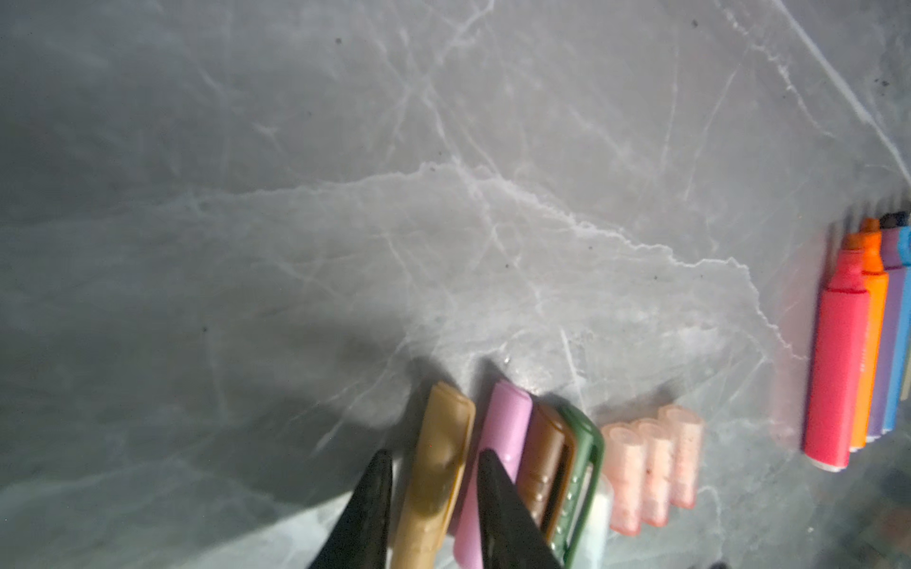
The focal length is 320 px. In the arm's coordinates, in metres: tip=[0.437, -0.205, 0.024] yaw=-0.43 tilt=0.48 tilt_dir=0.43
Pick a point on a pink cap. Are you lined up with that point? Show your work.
Pink cap: at (501, 437)
Spot straight below the gripper: (434, 472)
Offset right in the image ≈ 0.021 m
Offset up in the image ≈ 0.006 m
Image right, in the arm's axes = (cos(yaw), sin(yaw)) = (cos(-0.43), sin(-0.43)) = (0.909, -0.417)
Image up, in the arm's axes = (-sin(yaw), cos(yaw)) = (0.417, 0.909)
Move = offset right × image right + offset up × image up = 0.021 × (0.909, -0.417) + 0.006 × (0.417, 0.909) = (0.022, -0.003) m
New position = tip + move = (0.437, -0.205) + (0.022, -0.003) = (0.459, -0.208) m
Length of the move = √(0.022² + (-0.003)²) = 0.022 m
Lined up (within 0.02 m)? 0.022 ≥ 0.02, so no
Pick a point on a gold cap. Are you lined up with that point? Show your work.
Gold cap: at (437, 492)
Spot straight below the gripper: (434, 472)
Offset right in the image ≈ 0.000 m
Offset up in the image ≈ -0.005 m
Image right, in the arm's axes = (cos(yaw), sin(yaw)) = (cos(-0.43), sin(-0.43)) = (0.909, -0.417)
Image up, in the arm's axes = (-sin(yaw), cos(yaw)) = (0.417, 0.909)
Move = offset right × image right + offset up × image up = 0.000 × (0.909, -0.417) + (-0.005) × (0.417, 0.909) = (-0.002, -0.005) m
New position = tip + move = (0.437, -0.205) + (-0.002, -0.005) = (0.435, -0.210) m
Length of the move = √((-0.002)² + (-0.005)²) = 0.005 m
Lined up (within 0.02 m)? 0.005 < 0.02, so yes
